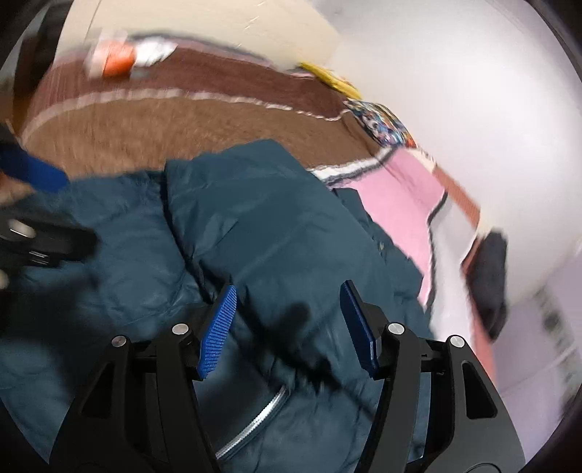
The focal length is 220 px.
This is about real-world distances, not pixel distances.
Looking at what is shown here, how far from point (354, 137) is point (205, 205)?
1024 millimetres

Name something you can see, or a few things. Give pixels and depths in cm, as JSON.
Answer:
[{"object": "zipper", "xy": [255, 422], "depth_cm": 12.9}]

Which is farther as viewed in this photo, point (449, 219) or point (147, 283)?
point (449, 219)

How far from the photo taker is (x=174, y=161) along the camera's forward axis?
214 mm

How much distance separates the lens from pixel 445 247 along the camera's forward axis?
0.86m

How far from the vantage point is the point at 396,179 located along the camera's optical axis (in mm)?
998

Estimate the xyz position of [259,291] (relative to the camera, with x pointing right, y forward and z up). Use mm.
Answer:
(-22, 165, -43)

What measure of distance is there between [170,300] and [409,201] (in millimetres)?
987

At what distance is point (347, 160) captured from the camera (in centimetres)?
69.5

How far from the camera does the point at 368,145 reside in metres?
1.00

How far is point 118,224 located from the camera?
6.32 inches

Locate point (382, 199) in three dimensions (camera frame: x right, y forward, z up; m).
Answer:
(0.293, 0.646, 0.107)

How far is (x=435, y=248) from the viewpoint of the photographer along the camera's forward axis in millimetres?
714

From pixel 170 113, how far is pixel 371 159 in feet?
2.90

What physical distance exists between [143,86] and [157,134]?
221mm

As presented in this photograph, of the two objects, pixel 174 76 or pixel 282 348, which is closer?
pixel 282 348

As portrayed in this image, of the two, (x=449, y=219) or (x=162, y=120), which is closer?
(x=162, y=120)

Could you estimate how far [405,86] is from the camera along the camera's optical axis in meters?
1.10
